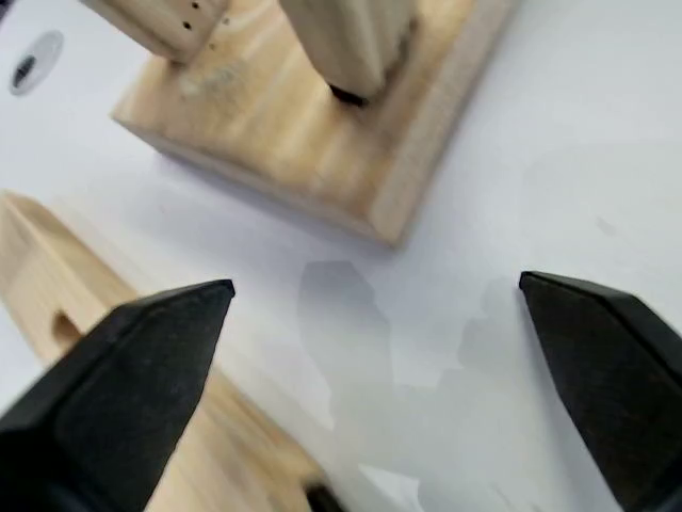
Query: Along the viewing direction, how far away is the surface at [319, 463] (cm)?
Result: 11.2 cm
Query: Along the viewing direction, how far away is the surface at [450, 361] (cm)?
Result: 10.7 cm
Query: Along the viewing direction, how far away is the surface at [542, 397] (cm)?
Result: 9.6 cm
Query: Along the viewing direction, how far away is the surface at [214, 125] (cm)?
Result: 13.0 cm
